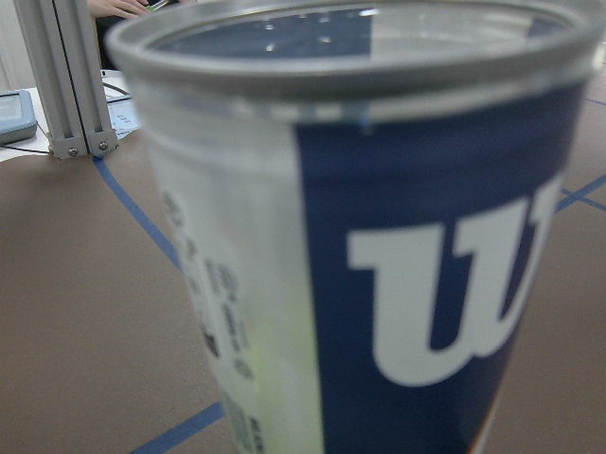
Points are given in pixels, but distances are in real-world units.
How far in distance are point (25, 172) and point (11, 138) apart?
37.6cm

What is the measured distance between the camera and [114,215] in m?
0.408

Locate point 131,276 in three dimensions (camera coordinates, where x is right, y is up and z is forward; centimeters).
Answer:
(-13.2, -3.7, 33.7)

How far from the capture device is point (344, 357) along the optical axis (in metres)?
0.125

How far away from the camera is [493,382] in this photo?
16.8 cm

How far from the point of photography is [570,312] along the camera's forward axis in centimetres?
32.3

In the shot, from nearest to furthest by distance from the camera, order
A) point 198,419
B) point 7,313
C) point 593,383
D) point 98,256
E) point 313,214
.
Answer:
point 313,214 → point 198,419 → point 593,383 → point 7,313 → point 98,256

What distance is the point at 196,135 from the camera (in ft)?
0.438

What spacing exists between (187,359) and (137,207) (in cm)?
19.8

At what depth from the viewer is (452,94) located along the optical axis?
0.143m

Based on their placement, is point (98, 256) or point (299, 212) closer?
point (299, 212)

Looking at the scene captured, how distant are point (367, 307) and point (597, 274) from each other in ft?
1.079

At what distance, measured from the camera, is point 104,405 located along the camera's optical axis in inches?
9.69

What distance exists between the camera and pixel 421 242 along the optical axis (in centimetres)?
12.8

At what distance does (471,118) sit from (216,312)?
103mm

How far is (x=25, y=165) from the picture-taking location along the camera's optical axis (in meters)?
0.479

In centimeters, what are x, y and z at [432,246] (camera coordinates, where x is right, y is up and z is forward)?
(3.9, -0.5, 13.1)

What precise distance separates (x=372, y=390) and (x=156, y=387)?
173 millimetres

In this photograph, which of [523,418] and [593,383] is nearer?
[523,418]

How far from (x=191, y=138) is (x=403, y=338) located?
0.289ft

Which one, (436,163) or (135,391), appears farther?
(135,391)

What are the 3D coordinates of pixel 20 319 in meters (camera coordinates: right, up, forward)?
(-0.192, -0.061, 0.297)

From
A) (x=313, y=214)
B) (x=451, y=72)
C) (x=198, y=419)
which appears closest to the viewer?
(x=313, y=214)
